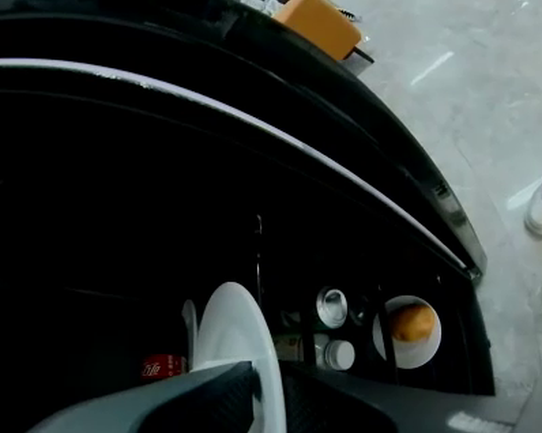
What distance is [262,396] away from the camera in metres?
0.076

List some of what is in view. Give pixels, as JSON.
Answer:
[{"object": "bowl", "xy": [410, 326]}, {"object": "red can", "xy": [164, 364]}, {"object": "plate", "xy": [230, 341]}]

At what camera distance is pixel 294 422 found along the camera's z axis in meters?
0.065

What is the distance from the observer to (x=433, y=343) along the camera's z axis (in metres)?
0.288

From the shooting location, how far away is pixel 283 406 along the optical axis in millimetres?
70

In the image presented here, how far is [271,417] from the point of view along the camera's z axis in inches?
2.65

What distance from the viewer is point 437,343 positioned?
11.18 inches

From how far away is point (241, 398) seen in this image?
0.239 feet
